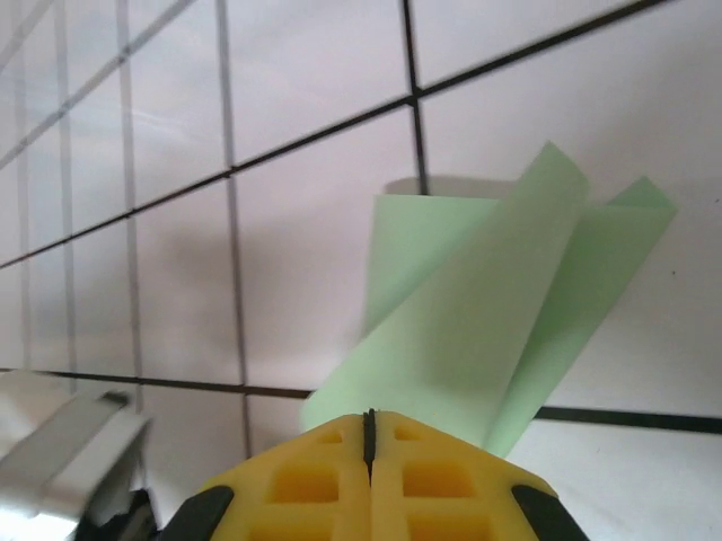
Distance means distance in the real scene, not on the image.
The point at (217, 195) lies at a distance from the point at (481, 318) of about 0.143m.
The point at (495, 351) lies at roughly 0.127m from the camera.
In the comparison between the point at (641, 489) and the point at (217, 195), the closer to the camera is the point at (641, 489).
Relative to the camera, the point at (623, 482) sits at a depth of 0.109m.
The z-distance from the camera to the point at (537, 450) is 0.122m.
